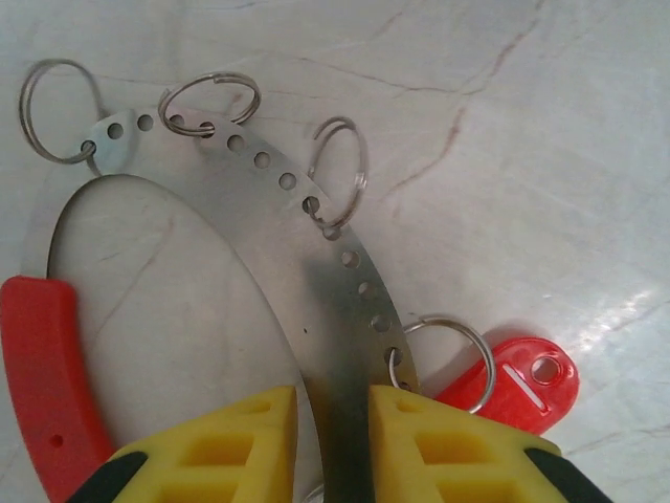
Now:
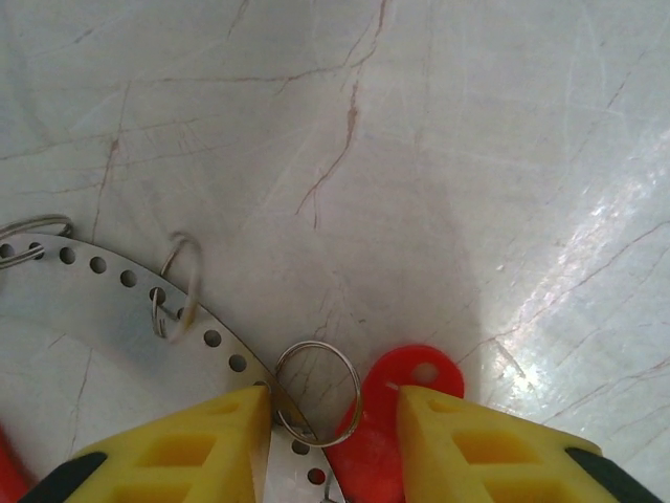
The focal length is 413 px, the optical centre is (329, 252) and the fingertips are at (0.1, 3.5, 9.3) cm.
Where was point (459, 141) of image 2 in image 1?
[536, 178]
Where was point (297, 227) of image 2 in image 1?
[378, 213]
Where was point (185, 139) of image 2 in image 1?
[303, 111]
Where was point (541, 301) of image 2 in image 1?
[576, 336]
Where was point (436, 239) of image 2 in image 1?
[498, 256]
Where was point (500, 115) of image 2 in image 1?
[575, 167]
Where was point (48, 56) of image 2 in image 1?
[208, 11]
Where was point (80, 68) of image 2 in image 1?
[231, 29]
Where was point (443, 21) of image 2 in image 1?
[546, 82]
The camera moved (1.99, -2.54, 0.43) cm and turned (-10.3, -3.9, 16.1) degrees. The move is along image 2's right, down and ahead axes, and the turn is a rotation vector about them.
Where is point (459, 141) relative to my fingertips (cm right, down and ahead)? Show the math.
In image 1: (536, 178)
Lens distortion: small
Without the rotation = (536, 178) rotated by (10.3, 3.9, -16.1) degrees = (544, 29)
Disparity in y = 29 - 141 = -112 px
Pixels from centre = 29 - 252 = -223 px
Depth = (focal length * move down - pixels from centre * move ahead) / disparity = (413 * (-2.54) - (-223) * 0.43) / (-112) = (-1049.02 - (-95.89)) / (-112) = -953.13 / (-112) = 8.5 cm
Right of the camera = (x - centre x) * depth / focal length = (459 - 329) * 8.5 / 413 = 2.7 cm
Down from the camera = (y - centre y) * depth / focal length = (141 - 252) * 8.5 / 413 = -2.3 cm
Offset = (right, down, depth) - fingertips = (2.7, -2.3, 8.5) - (0.1, 3.5, 9.3) = (2.6, -5.8, -0.8) cm
Between the fingers? no
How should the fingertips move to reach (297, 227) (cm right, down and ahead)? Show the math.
In image 1: (378, 213)
Lens distortion: small
Without the rotation = (378, 213) rotated by (10.3, 3.9, -16.1) degrees = (385, 119)
Disparity in y = 119 - 227 = -108 px
Pixels from centre = 119 - 252 = -133 px
Depth = (focal length * move down - pixels from centre * move ahead) / disparity = (413 * (-2.54) - (-133) * 0.43) / (-108) = (-1049.02 - (-57.19)) / (-108) = -991.83 / (-108) = 9.2 cm
Right of the camera = (x - centre x) * depth / focal length = (297 - 329) * 9.2 / 413 = -0.7 cm
Down from the camera = (y - centre y) * depth / focal length = (227 - 252) * 9.2 / 413 = -0.6 cm
Offset = (right, down, depth) - fingertips = (-0.7, -0.6, 9.2) - (0.1, 3.5, 9.3) = (-0.8, -4.1, -0.1) cm
Between the fingers? no
